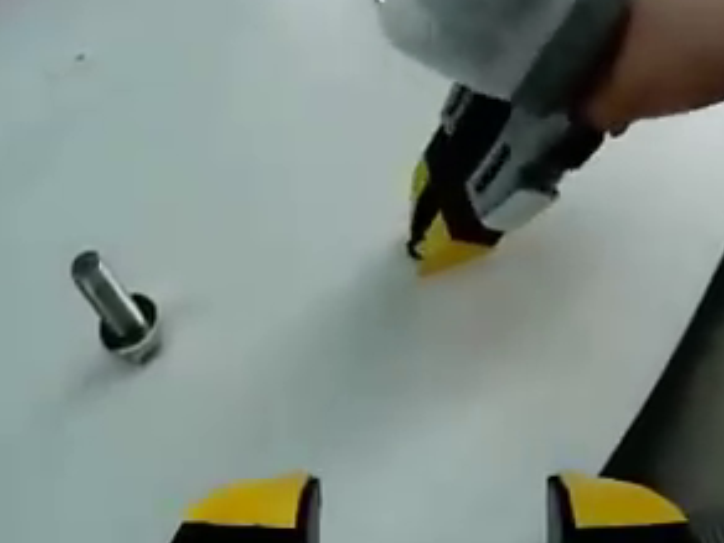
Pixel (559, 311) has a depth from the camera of 270 mm.
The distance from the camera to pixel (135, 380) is 259 mm.
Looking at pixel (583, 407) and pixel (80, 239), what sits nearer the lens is pixel (583, 407).
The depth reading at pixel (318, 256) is 301 mm.
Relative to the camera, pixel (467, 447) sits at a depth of 230 mm.
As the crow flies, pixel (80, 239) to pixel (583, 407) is 325 mm.
